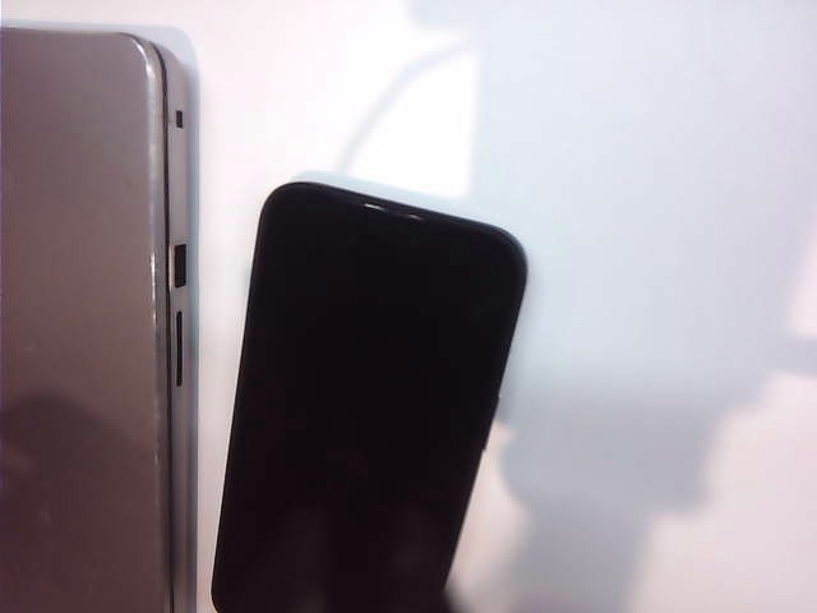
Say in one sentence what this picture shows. A black phone with a dark screen lies on a white surface beside a closed silver-grey laptop, with soft shadows to the right.
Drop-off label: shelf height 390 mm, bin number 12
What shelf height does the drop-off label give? The label gives a shelf height of 390 mm.
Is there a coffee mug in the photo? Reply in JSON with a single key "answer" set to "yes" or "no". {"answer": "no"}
How far ahead of the fingertips is the phone @ [370, 396], measured along the gripper's pointing direction in m? 0.077 m
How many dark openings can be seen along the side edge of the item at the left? Three openings.
